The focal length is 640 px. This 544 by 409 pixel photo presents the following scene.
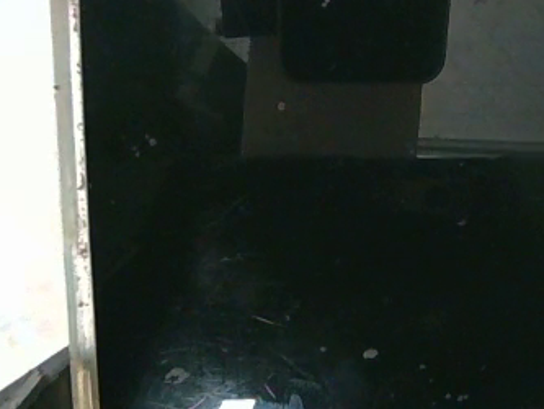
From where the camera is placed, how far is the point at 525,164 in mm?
75

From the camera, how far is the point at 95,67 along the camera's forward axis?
3.07 inches

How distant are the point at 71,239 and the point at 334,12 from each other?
44 millimetres

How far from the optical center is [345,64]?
0.075 meters

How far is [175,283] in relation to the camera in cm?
8.6

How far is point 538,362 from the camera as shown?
0.081m

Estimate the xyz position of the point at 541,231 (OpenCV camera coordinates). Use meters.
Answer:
(0.033, 0.003, 0.077)

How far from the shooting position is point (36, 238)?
1.598 feet

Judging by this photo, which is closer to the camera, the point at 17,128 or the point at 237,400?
the point at 237,400

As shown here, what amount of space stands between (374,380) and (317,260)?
17mm

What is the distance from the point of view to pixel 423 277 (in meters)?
0.081

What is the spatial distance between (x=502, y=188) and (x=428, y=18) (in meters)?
0.023

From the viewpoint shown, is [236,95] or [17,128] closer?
[236,95]

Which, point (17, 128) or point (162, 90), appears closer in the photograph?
point (162, 90)

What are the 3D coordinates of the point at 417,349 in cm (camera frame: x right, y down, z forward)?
(1.9, 1.9, 8.3)

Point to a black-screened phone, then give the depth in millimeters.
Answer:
[363,236], 81 millimeters

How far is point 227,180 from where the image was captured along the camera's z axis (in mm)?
81
